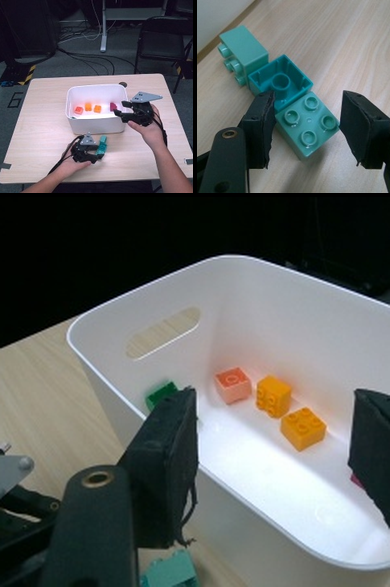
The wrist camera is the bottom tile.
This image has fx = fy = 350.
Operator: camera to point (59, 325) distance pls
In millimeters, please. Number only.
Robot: 556
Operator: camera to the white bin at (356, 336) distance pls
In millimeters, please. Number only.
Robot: 271
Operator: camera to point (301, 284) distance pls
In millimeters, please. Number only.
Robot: 289
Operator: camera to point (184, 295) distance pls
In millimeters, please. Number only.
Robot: 324
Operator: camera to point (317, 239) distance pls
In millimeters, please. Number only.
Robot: 1693
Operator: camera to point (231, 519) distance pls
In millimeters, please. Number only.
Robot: 175
